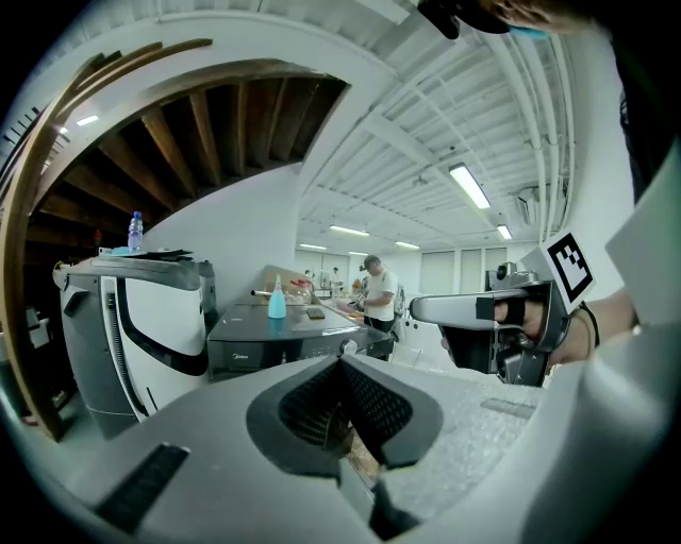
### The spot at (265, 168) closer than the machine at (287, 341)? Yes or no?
no

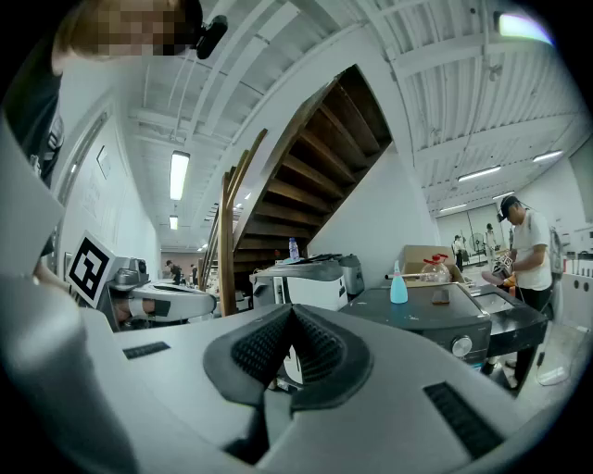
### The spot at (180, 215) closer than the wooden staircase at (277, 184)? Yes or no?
no

